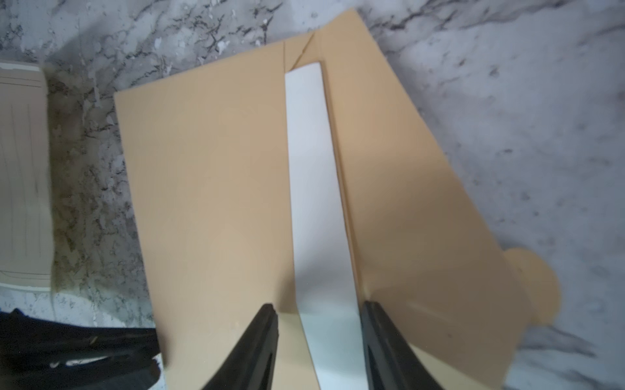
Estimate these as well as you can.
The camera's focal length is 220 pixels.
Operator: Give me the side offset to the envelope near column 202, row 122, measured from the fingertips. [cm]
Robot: 5.5 left
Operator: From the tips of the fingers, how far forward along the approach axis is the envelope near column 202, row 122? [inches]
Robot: 1.8
